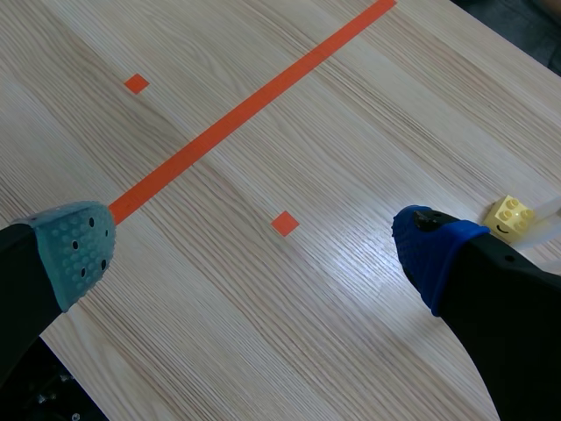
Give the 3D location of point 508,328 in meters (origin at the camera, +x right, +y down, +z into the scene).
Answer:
(0.046, 0.025, 0.070)

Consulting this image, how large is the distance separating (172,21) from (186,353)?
363mm

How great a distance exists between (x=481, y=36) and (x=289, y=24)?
0.859 ft

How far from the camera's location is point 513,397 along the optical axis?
70 mm

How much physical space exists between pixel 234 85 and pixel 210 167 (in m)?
0.10

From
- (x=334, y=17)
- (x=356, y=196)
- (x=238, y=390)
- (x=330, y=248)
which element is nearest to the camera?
(x=238, y=390)

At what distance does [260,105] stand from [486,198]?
10.39 inches

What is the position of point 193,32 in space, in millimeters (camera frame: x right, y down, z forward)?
(-108, -207, 398)

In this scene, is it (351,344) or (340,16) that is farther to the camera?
(340,16)

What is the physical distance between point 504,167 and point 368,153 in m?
0.16

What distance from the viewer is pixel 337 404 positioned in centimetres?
27.8

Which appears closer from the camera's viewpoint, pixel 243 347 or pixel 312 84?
pixel 243 347

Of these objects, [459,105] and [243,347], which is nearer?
[243,347]

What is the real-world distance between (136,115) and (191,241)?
0.484 ft

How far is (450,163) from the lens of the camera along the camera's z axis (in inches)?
14.83

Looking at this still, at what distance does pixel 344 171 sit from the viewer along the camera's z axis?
1.170 ft

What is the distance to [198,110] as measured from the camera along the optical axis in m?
0.36

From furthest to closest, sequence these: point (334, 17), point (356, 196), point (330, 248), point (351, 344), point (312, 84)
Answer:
point (334, 17), point (312, 84), point (356, 196), point (330, 248), point (351, 344)

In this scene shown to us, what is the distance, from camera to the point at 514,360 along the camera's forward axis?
6.9 cm

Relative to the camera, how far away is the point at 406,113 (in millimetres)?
394

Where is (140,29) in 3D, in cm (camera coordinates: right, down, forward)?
(-16.7, -20.6, 38.9)

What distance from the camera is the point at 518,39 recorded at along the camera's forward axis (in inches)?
19.28

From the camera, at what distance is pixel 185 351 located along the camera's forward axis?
278mm
